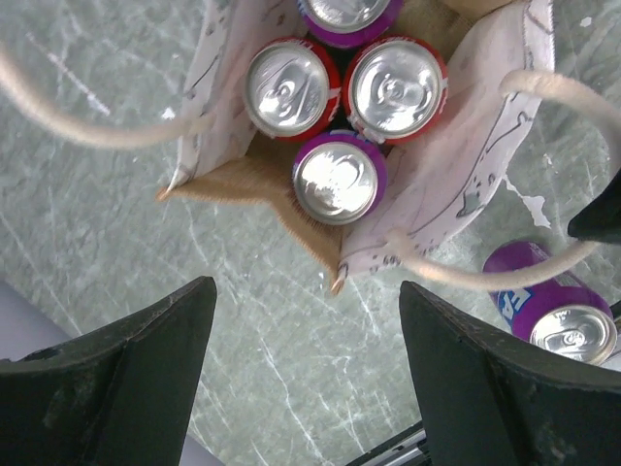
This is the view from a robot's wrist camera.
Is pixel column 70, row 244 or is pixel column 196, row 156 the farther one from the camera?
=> pixel column 70, row 244
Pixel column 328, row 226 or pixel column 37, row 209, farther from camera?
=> pixel column 37, row 209
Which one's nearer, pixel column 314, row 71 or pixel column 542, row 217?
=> pixel column 314, row 71
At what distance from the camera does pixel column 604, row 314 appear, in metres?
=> 0.251
